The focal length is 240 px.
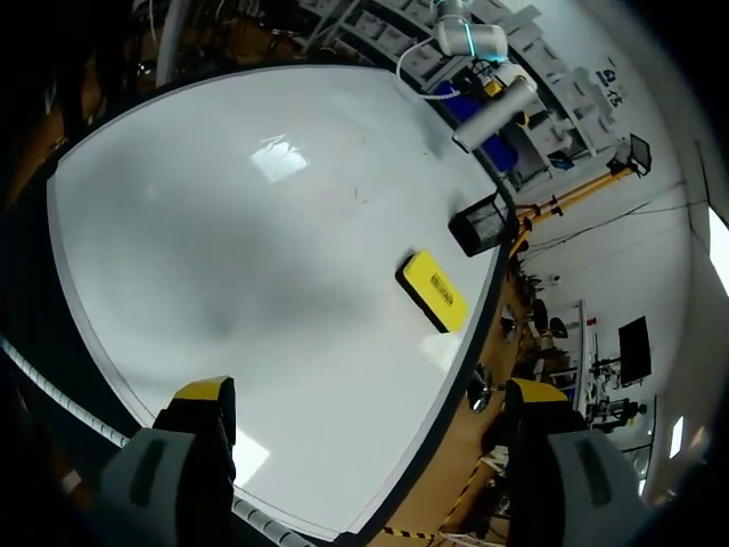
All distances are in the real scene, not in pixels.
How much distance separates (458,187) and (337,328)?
1.364 feet

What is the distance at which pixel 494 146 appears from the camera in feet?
4.961

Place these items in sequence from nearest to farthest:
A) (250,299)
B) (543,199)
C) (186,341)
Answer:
(186,341) → (250,299) → (543,199)

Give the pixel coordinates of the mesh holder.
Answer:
[478,223]

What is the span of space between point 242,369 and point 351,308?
0.125 meters

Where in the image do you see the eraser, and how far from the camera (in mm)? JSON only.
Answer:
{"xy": [433, 291], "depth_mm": 288}

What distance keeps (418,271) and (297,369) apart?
176mm

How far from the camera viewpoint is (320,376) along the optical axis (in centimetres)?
20.7

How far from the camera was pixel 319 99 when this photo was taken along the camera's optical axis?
1.062 ft

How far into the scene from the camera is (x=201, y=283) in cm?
17.0

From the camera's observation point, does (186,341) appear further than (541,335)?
No

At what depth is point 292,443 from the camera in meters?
0.170

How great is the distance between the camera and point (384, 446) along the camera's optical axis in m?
0.217

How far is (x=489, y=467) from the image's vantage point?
134.7 centimetres

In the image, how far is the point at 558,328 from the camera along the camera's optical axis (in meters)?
1.421

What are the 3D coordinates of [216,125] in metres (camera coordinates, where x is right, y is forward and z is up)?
(-0.193, 0.209, 0.192)

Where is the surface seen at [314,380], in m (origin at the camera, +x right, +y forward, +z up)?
(-0.051, 0.202, -0.092)

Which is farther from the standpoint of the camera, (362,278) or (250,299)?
(362,278)

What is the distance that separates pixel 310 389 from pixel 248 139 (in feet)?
0.949
